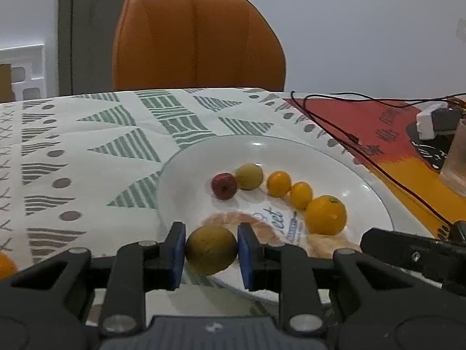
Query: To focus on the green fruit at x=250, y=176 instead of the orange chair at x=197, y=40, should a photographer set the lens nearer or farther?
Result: Nearer
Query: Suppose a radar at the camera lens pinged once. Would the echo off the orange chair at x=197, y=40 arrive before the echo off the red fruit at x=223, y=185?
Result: No
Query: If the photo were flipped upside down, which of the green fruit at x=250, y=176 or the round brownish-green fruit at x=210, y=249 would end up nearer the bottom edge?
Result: The green fruit
